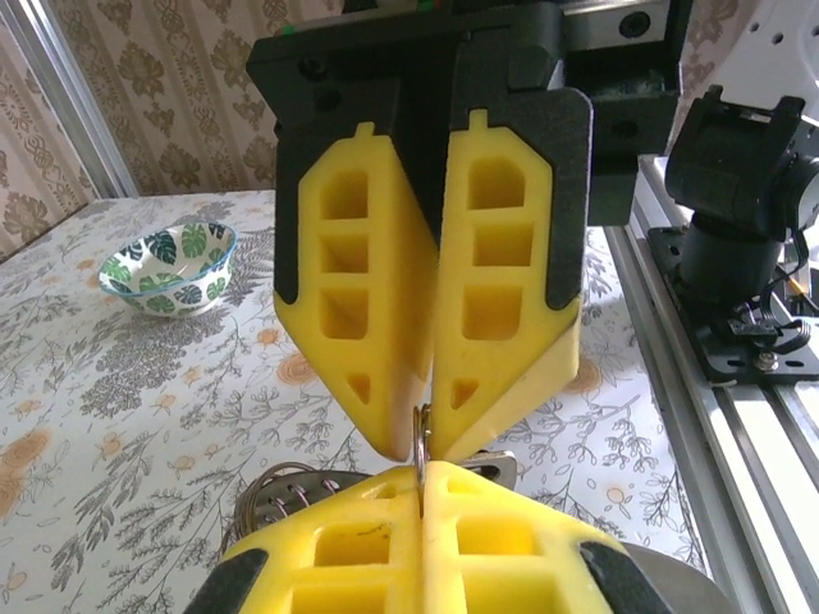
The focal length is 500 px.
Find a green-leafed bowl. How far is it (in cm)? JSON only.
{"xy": [166, 266], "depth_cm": 49.8}
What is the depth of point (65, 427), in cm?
36.8
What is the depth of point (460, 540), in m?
0.072
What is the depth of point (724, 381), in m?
0.328
